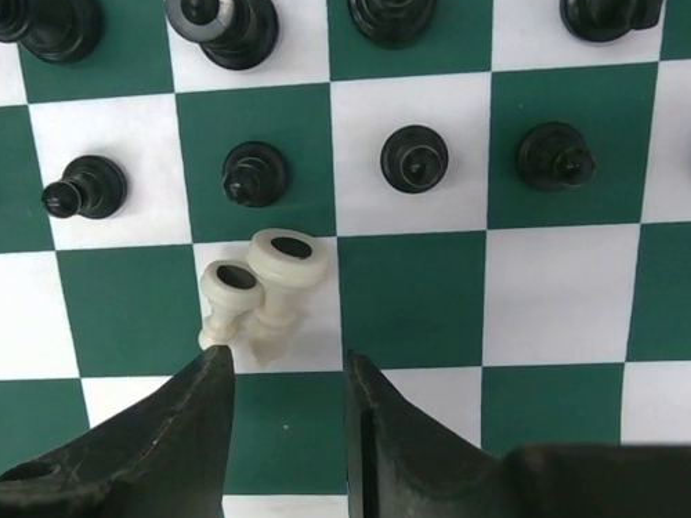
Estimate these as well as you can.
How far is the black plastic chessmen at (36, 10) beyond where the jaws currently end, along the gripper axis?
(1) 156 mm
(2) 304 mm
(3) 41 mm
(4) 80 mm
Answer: (3) 41 mm
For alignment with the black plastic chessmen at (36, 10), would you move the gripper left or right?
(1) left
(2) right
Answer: (1) left
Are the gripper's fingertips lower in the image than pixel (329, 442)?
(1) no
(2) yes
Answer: (1) no
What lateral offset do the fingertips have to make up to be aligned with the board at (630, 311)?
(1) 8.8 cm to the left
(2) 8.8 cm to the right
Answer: (2) 8.8 cm to the right
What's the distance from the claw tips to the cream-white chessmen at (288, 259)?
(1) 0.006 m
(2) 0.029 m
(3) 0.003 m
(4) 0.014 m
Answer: (2) 0.029 m
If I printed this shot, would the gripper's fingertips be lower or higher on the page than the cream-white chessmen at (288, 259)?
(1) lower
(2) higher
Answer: (1) lower
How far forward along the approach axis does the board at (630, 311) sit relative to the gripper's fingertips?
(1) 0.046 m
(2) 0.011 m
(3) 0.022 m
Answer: (2) 0.011 m
